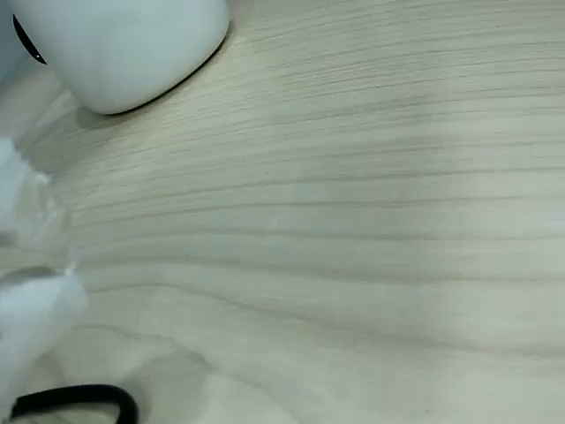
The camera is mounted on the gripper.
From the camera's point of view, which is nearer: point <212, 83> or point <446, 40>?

Point <446, 40>.

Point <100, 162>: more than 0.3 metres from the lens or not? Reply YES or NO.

NO.

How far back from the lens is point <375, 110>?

0.121 metres.

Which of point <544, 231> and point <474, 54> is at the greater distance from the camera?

Point <474, 54>.

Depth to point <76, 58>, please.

0.153 metres.

